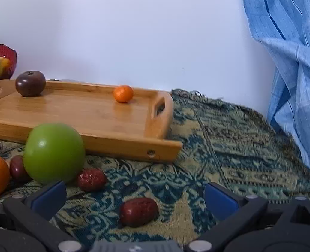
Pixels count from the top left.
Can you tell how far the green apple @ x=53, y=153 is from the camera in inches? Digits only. 6.6
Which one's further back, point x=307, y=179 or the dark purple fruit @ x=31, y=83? dark purple fruit @ x=31, y=83
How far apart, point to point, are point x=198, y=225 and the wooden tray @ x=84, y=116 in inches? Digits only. 9.2
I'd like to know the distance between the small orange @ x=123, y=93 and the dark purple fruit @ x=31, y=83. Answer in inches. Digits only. 7.3
